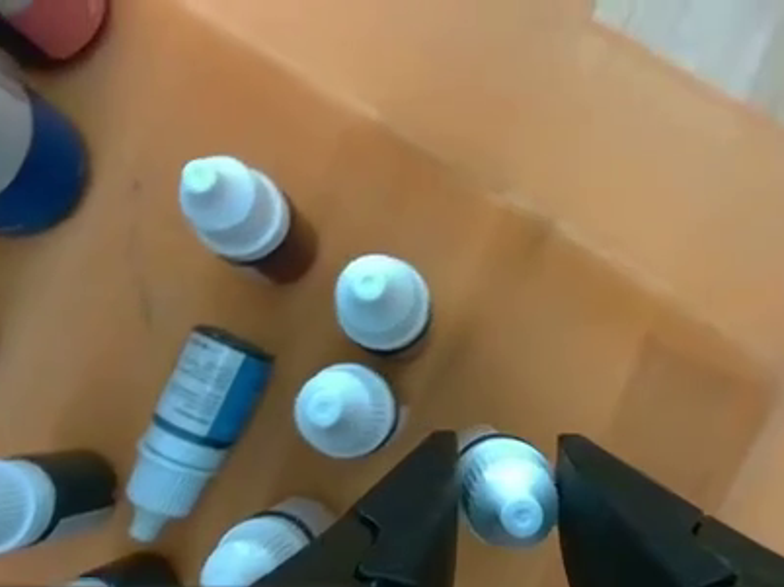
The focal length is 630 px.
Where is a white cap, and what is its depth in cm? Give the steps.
Pixel: (344, 402)
Endpoints: (313, 445), (380, 377)
Apparent size = sqrt((380 - 313)^2 + (445 - 377)^2) = 95 px
True size: about 1.7 cm
Depth = focal length * true size / apparent size = 630 * 1.7 / 95 = 11.3 cm
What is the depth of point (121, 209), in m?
0.155
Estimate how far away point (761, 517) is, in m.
0.150
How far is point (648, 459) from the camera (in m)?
0.150
